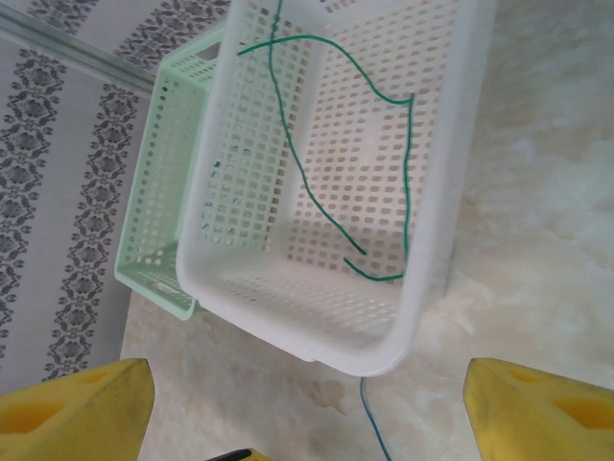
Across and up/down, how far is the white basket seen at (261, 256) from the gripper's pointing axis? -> left 5 centimetres / down 12 centimetres
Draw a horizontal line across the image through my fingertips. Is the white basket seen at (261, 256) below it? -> no
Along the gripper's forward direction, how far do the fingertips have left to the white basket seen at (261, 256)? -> about 28 centimetres
